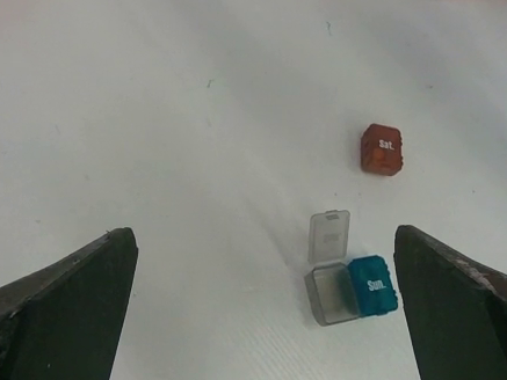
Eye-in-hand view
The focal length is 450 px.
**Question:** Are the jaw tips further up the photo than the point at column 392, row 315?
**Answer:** yes

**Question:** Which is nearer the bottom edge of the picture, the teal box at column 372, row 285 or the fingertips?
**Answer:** the teal box at column 372, row 285

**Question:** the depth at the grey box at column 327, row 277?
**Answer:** 12.1 inches

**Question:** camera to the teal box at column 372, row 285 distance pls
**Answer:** 12.1 inches

